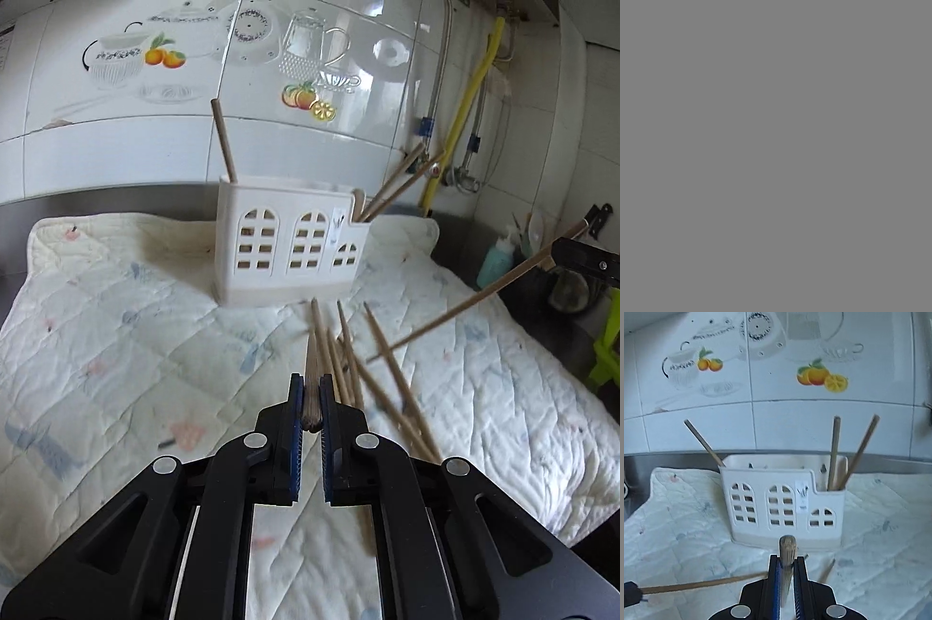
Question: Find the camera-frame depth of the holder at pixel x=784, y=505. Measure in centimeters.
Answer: 37.1 cm

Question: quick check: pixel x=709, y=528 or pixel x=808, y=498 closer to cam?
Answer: Pixel x=808, y=498

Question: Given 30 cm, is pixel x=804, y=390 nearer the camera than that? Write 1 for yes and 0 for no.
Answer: 0

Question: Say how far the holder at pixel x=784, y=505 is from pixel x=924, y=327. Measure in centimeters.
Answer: 43.0 cm

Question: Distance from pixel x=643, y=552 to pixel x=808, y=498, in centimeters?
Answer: 32.2 cm

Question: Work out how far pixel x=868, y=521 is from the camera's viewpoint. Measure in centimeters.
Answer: 45.4 cm

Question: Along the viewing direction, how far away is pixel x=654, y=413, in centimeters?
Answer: 60.2 cm

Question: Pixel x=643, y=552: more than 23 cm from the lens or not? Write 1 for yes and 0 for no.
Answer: 1

